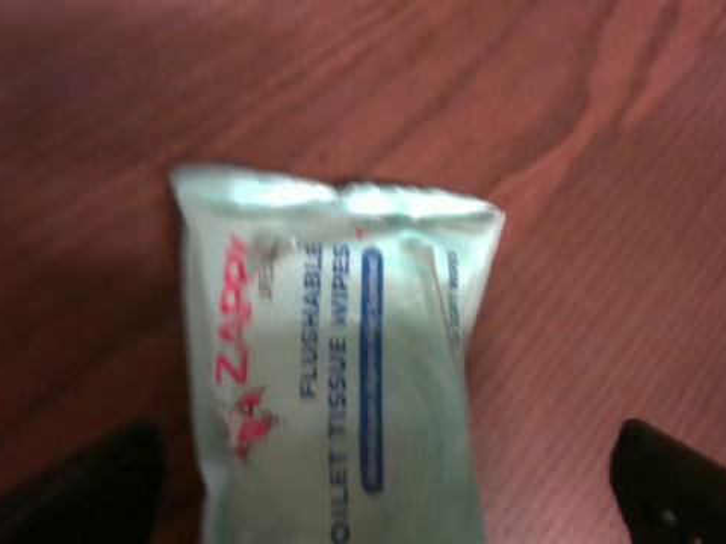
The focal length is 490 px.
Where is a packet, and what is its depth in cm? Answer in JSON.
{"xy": [338, 274], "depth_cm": 9.7}
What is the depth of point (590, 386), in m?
0.14
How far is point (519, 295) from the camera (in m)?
0.14
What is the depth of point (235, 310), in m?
0.09
